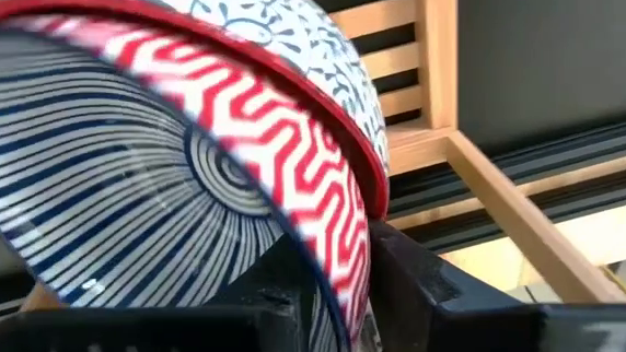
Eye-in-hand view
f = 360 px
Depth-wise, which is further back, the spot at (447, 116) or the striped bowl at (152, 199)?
Probably the spot at (447, 116).
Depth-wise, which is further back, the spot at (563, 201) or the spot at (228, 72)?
Probably the spot at (563, 201).
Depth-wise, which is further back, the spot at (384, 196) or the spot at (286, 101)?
Probably the spot at (384, 196).
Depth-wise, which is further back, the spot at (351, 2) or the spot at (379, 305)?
Probably the spot at (351, 2).
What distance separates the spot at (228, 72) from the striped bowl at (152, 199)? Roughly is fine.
approx 92 millimetres
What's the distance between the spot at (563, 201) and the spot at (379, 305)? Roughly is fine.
It comes to 249 millimetres.
